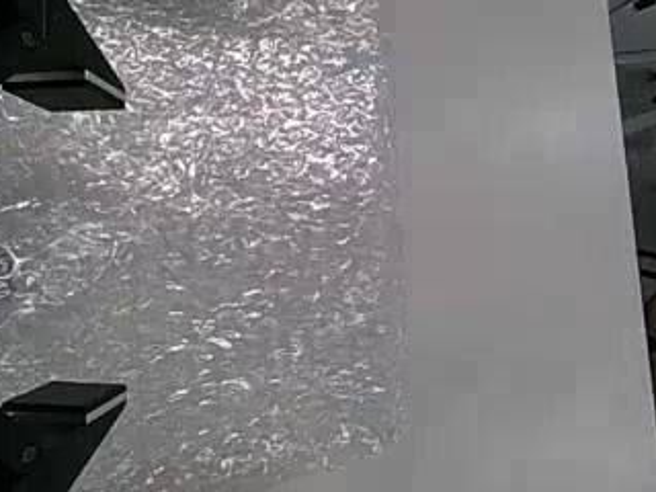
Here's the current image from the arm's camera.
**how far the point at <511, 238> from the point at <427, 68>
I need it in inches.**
5.4 in

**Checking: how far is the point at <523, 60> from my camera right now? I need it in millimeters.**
342 mm

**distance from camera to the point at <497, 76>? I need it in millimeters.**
331 mm

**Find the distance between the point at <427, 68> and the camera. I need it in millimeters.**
305 mm

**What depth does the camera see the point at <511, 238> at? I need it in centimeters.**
33.1 cm

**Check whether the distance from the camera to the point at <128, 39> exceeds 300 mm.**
no

